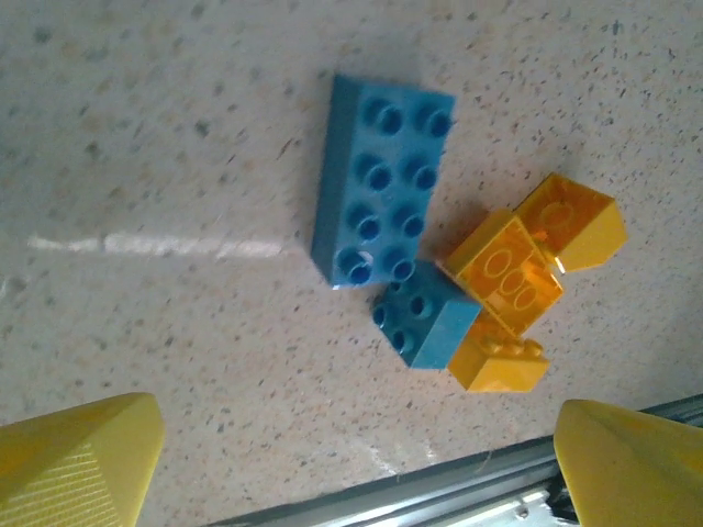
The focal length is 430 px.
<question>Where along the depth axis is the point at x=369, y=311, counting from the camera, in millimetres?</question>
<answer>Approx. 182 millimetres</answer>
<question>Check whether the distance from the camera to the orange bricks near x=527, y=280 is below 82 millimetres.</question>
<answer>No</answer>
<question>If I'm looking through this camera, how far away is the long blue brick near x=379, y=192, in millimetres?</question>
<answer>Approx. 126 millimetres</answer>
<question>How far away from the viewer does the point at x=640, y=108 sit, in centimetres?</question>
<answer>Approx. 18.8 centimetres</answer>
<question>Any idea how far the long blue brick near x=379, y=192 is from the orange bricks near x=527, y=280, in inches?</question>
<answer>Approx. 3.6 inches</answer>
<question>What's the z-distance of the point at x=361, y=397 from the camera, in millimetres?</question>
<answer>Approx. 210 millimetres</answer>
